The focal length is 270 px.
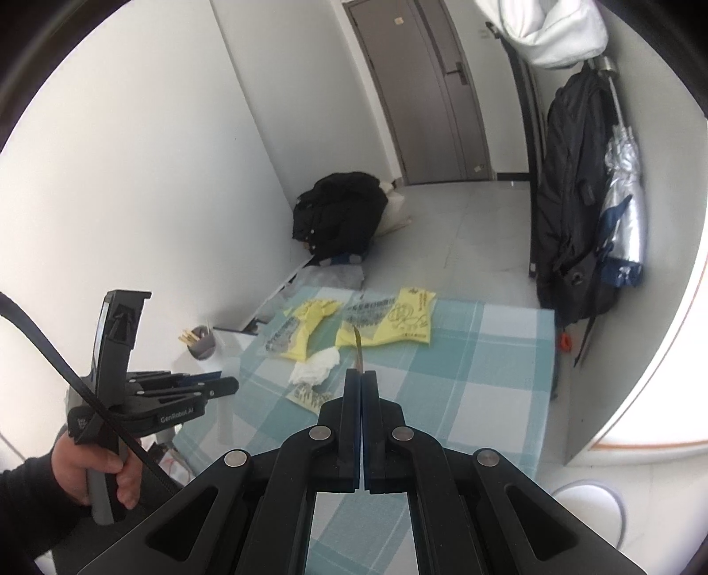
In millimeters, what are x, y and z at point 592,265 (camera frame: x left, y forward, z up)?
(-351, 299, 64)

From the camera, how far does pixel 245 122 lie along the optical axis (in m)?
0.985

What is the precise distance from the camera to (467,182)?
2.040 metres

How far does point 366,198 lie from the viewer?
3.968 ft

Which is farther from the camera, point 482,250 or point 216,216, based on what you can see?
point 482,250

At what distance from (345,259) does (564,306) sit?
1.148 m

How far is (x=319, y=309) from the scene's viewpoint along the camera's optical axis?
41.3cm

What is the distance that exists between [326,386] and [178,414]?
0.198m

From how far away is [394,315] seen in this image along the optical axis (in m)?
0.362

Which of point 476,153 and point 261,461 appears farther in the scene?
point 476,153

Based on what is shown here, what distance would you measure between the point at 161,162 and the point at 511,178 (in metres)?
2.389

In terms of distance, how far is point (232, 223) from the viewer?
1.049 metres

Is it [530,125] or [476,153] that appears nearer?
[530,125]

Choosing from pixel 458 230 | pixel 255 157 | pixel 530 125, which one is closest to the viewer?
pixel 530 125

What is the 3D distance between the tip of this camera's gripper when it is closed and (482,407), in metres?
0.178

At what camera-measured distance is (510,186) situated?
5.803 ft

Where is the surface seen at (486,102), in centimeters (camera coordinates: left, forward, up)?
(-98.5, 152.7, 161.3)

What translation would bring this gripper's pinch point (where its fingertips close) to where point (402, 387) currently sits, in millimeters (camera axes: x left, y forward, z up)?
(-46, 167, -54)

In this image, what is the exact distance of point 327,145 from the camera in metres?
1.520

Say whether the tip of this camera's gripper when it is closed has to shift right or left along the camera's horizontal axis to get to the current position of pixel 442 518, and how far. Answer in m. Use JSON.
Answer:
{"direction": "right", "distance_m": 0.017}

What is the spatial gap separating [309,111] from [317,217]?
847 mm

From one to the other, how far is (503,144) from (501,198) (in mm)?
595

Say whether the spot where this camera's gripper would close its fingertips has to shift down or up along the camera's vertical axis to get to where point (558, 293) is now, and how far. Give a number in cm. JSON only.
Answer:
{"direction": "up", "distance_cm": 6.1}

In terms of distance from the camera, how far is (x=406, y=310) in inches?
14.16

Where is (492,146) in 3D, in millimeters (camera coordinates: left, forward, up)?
(-1087, 1774, 1325)

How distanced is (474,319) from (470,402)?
0.123m

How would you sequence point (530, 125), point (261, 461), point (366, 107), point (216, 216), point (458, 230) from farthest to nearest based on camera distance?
point (366, 107) → point (458, 230) → point (216, 216) → point (530, 125) → point (261, 461)
